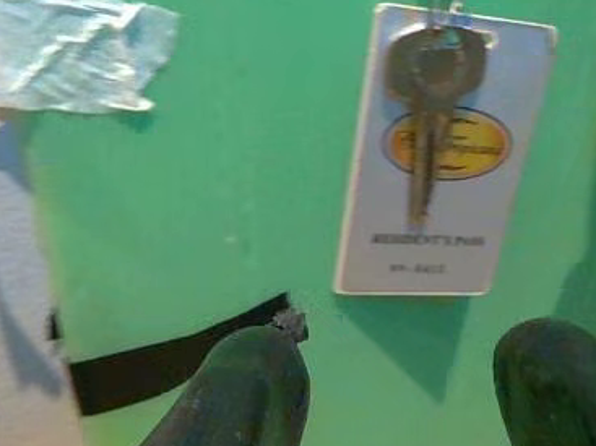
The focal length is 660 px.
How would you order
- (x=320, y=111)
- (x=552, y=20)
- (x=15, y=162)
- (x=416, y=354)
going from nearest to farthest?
(x=15, y=162), (x=320, y=111), (x=552, y=20), (x=416, y=354)

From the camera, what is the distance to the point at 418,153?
0.579 feet

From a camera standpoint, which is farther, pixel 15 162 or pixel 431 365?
pixel 431 365

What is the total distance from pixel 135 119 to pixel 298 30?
0.04 metres

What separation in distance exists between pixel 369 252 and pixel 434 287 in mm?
26

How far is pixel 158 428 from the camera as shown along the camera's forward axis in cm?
7.2

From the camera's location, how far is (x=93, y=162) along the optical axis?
14.5cm

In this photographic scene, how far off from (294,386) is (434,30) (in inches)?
4.26

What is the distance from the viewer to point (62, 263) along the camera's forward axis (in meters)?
0.15

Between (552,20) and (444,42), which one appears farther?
(552,20)

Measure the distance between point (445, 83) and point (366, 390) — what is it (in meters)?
0.10

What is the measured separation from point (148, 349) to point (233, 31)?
80 millimetres

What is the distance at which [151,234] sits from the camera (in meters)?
0.16

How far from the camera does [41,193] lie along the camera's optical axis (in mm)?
144

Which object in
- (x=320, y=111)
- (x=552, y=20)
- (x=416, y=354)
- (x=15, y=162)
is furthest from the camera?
(x=416, y=354)

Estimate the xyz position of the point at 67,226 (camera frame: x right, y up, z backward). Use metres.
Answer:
(-0.050, -0.001, -0.149)

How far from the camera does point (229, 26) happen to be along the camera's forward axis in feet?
0.48

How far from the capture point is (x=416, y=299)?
0.21 m

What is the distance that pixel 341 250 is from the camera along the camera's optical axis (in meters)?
0.18

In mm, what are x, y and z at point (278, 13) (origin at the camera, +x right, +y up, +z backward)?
(-4, 46, -151)

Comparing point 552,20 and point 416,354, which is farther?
point 416,354

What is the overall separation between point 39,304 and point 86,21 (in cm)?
6.3

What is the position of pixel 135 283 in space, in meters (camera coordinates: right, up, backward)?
(-0.038, -0.015, -0.160)
